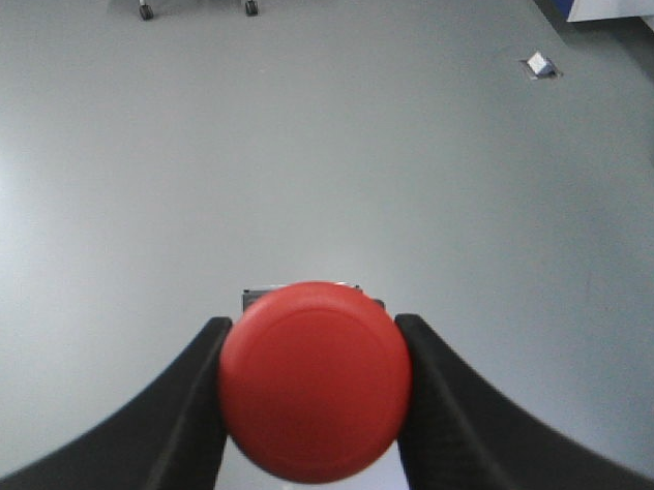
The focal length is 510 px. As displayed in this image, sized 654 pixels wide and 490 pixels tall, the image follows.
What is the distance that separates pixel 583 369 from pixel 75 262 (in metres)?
1.26

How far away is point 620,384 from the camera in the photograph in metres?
1.13

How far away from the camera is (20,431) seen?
3.574 ft

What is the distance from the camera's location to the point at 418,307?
124.7cm

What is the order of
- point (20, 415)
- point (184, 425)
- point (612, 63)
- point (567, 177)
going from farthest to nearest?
point (612, 63), point (567, 177), point (20, 415), point (184, 425)

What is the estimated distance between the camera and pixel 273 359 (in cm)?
9.5

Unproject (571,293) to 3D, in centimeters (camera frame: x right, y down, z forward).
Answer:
(59.4, 11.6, 126.9)

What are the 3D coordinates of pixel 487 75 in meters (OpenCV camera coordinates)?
(0.569, -0.599, 1.802)

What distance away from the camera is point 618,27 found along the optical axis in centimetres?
196.7

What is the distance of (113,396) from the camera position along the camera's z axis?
3.706 feet

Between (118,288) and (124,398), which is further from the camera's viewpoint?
(118,288)

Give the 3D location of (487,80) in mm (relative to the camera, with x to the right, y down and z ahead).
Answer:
(565, -580, 1790)

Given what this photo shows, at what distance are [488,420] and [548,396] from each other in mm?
1172

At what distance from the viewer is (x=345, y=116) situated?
5.513 ft

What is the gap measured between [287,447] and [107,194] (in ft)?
5.06

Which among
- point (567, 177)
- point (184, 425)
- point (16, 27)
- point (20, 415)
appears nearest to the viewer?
point (184, 425)

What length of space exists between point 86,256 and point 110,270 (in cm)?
8.7

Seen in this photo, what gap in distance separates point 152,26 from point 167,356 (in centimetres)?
149.4

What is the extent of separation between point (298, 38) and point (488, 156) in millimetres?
912

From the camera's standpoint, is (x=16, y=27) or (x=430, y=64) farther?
(x=16, y=27)

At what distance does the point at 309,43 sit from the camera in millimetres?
1952

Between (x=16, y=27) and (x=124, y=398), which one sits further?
(x=16, y=27)

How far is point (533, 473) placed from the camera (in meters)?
0.06
